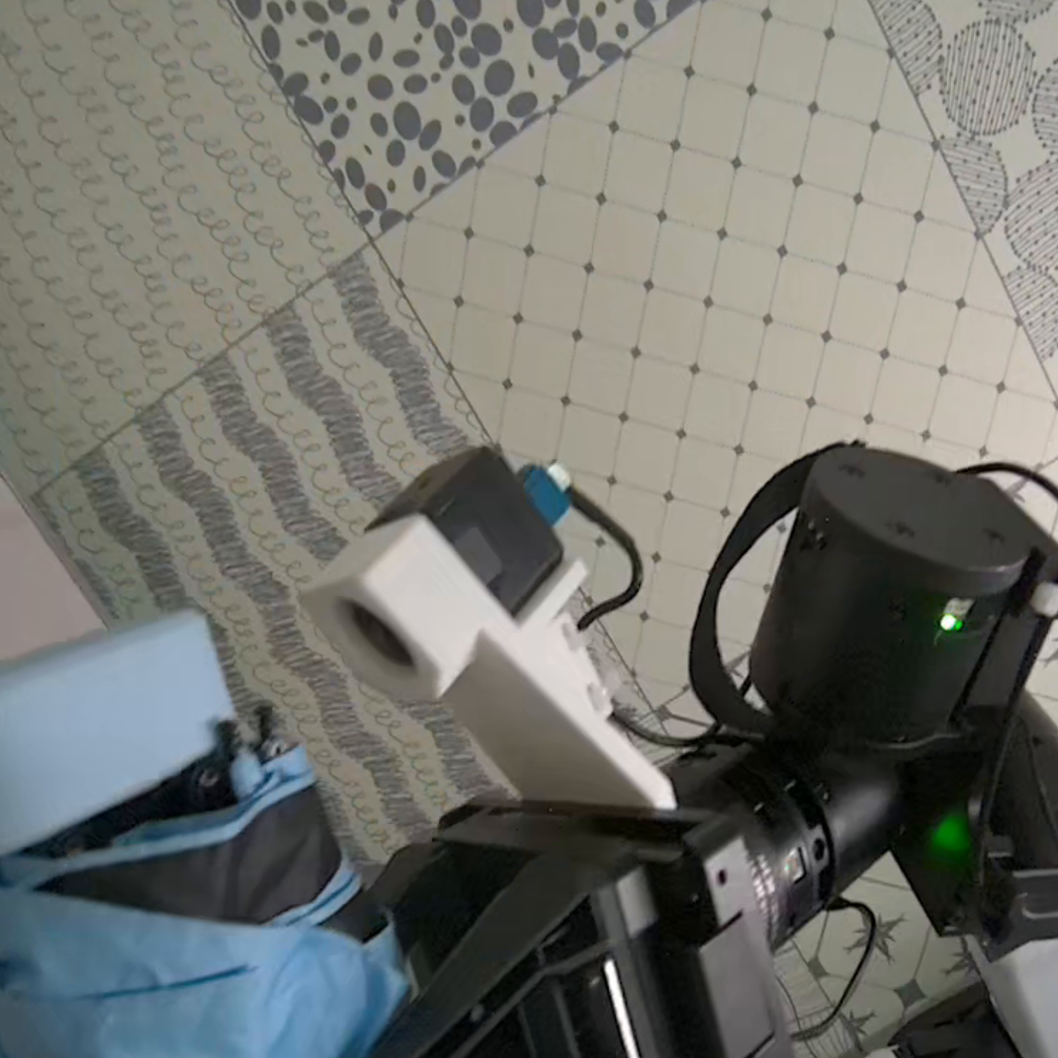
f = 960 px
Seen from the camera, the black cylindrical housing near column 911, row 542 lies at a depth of 23.2 cm.
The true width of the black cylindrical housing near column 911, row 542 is 5.7 cm.
